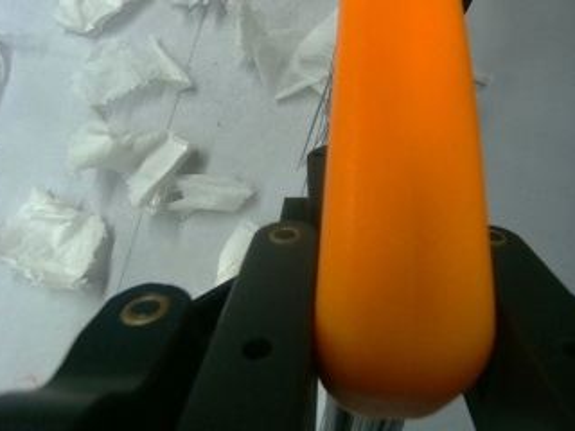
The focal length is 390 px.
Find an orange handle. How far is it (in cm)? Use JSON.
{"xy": [405, 295], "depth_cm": 6.1}
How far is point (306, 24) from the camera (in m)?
0.18
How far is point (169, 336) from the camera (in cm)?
5.8
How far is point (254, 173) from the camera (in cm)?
16.8
